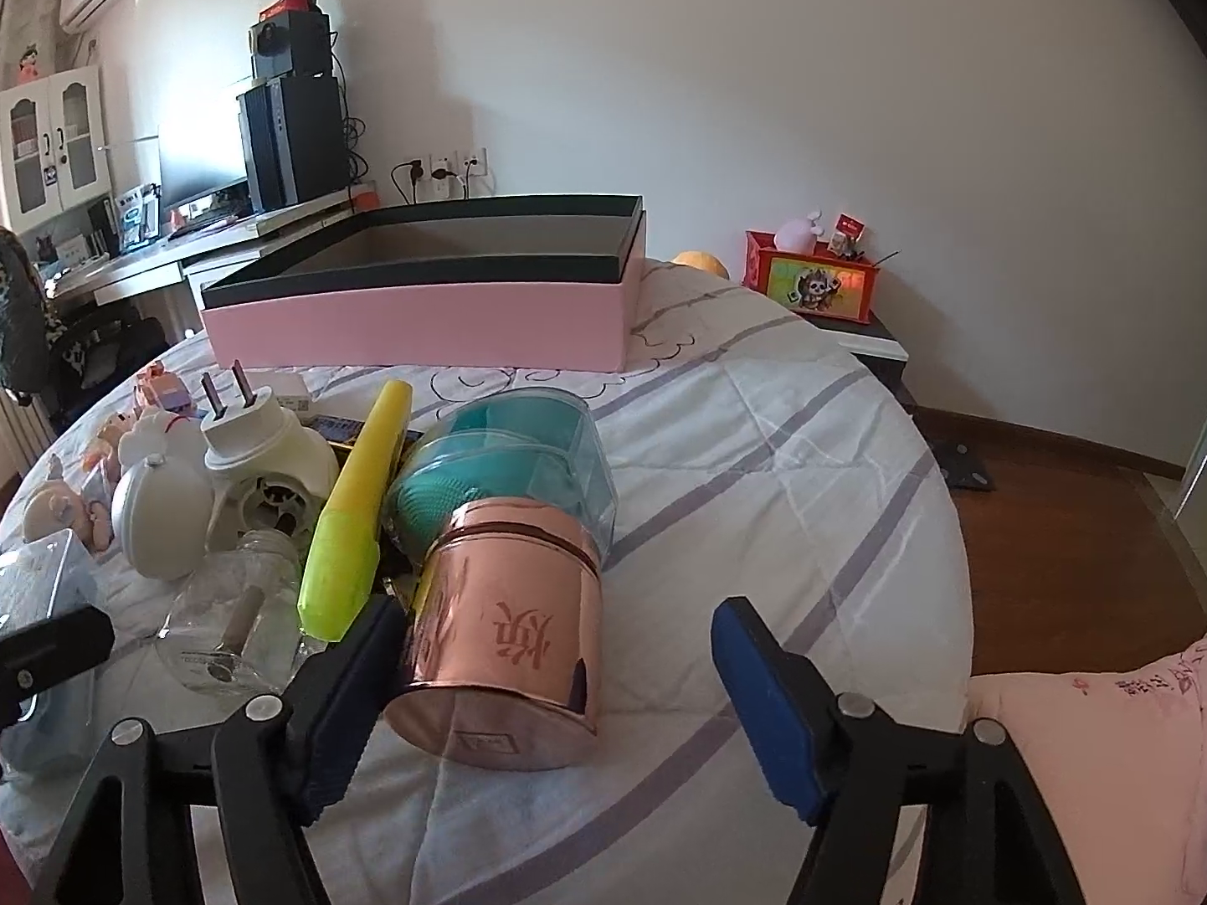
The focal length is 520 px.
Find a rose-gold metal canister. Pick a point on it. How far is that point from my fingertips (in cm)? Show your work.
Where the fingertips would meet: pixel (560, 614), depth ≈ 12.9 cm
Rose-gold metal canister: pixel (502, 675), depth ≈ 8.8 cm
Ahead = object depth − fingertip depth = 8.8 − 12.9 = -4.1 cm
Right of the fingertips ≈ -1.1 cm
Down from the fingertips ≈ 0.0 cm
Total distance = √(ahead² + right² + down²) = √((-4.1)² + (-1.1)² + 0.0²) = 4.2 cm
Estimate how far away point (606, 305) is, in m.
0.236
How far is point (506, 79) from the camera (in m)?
1.107
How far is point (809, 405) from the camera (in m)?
0.222
